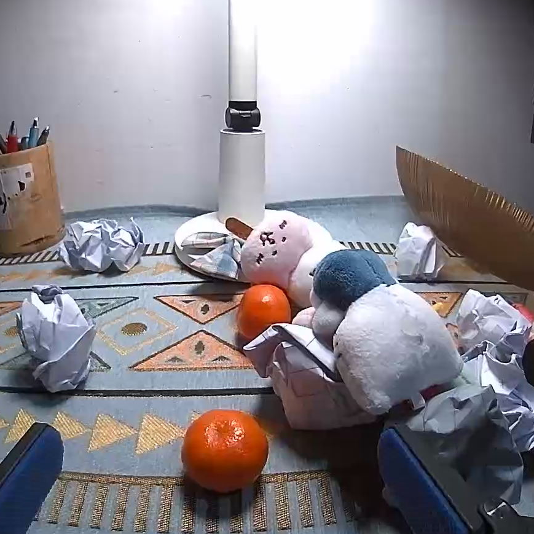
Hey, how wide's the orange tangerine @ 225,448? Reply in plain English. The width of the orange tangerine @ 225,448 is 3.8 centimetres.
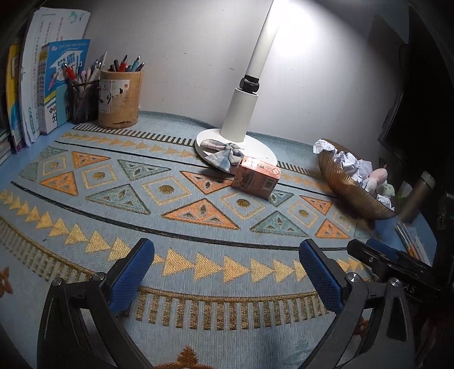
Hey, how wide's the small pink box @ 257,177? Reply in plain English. The width of the small pink box @ 257,177 is 5.7 centimetres.
